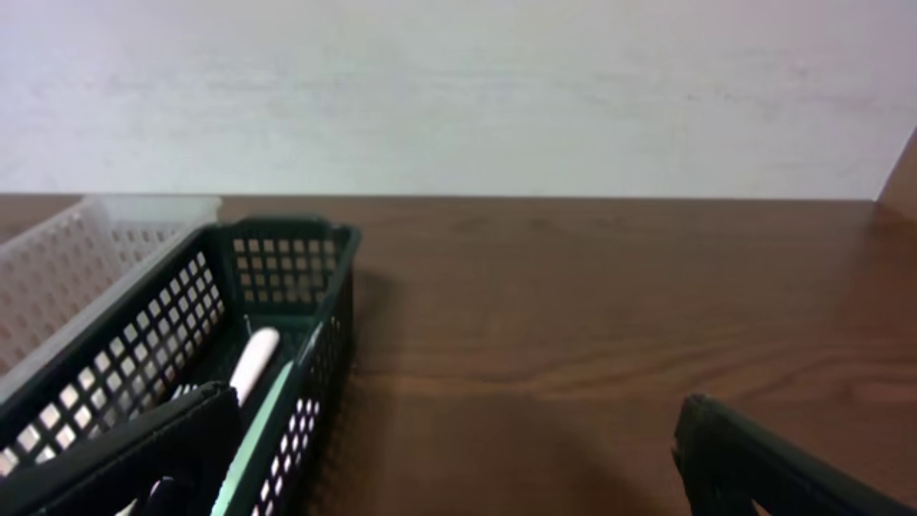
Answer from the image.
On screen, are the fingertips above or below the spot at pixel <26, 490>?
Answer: Above.
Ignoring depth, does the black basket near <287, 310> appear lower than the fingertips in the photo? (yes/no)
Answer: No.
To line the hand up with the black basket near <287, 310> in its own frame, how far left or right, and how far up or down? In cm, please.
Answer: left 14.2; down 13.2
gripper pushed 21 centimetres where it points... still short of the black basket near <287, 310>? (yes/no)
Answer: Yes.
